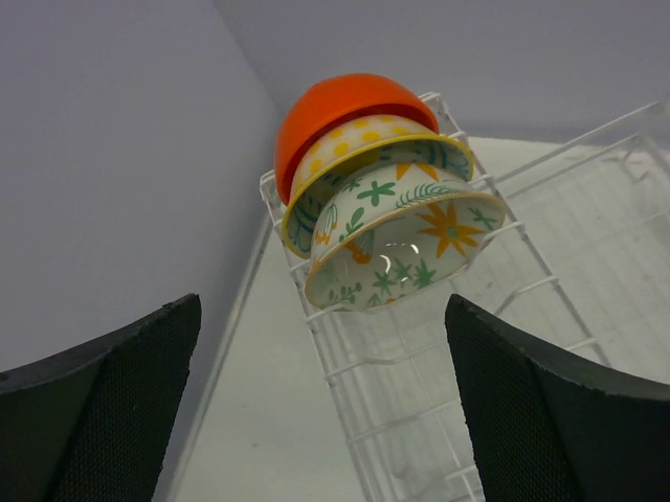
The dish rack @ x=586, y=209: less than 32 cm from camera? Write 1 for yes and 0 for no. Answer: 0
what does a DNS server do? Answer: turns domain names into IP addresses
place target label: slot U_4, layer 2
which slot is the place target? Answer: U_4
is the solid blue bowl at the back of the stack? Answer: no, that one's orange
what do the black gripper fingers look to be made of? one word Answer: plastic
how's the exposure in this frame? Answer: It's rather dim, with muted greys across the background.
